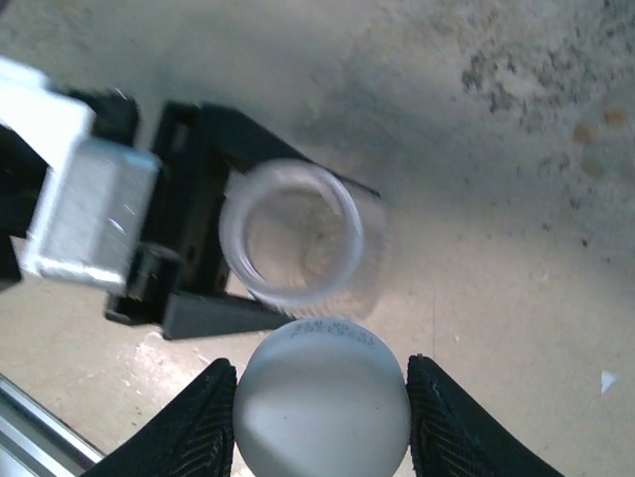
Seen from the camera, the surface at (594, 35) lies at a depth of 302 mm.
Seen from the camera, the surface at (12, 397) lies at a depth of 333 mm.
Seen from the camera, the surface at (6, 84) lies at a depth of 116 mm.
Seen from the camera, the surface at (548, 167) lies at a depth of 294 mm.
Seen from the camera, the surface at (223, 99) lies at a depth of 338 mm.
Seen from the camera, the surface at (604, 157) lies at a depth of 290 mm.
